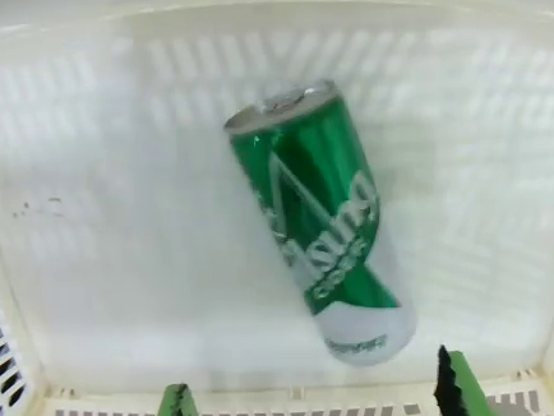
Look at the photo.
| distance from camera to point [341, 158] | 19.5 cm |
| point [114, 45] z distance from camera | 20.6 cm |
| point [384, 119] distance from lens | 21.9 cm |
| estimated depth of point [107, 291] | 26.0 cm |
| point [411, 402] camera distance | 27.5 cm |
